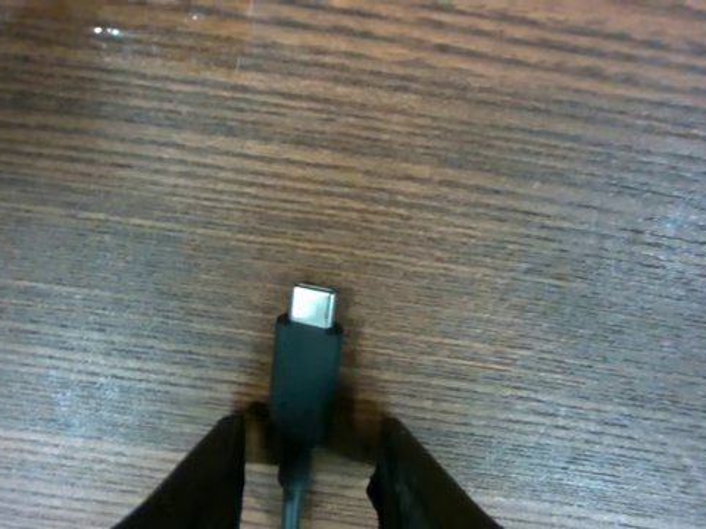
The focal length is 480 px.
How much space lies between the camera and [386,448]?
8.7cm

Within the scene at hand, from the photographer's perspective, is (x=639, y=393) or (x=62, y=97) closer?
(x=62, y=97)

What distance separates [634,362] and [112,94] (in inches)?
4.18

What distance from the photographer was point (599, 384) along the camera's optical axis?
0.096 meters

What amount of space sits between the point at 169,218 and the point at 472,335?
5.9 cm

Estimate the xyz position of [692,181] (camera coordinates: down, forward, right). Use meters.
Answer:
(-0.014, 0.086, 0.058)

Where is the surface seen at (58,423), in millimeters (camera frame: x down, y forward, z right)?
(32, 91, -60)

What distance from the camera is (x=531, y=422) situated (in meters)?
0.097

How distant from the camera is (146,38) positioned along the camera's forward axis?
0.243 ft

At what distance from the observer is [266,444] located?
0.312 feet

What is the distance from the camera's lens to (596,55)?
0.261 feet

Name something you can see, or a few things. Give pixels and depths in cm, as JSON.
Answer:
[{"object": "brown wooden table", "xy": [611, 177], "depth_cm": 8.5}]

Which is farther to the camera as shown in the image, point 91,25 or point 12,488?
point 12,488

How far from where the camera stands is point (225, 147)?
0.261ft

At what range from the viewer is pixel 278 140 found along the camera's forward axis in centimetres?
8.0

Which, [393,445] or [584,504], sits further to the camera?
[584,504]

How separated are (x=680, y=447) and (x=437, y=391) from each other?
51mm

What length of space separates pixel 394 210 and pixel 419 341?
0.025 metres
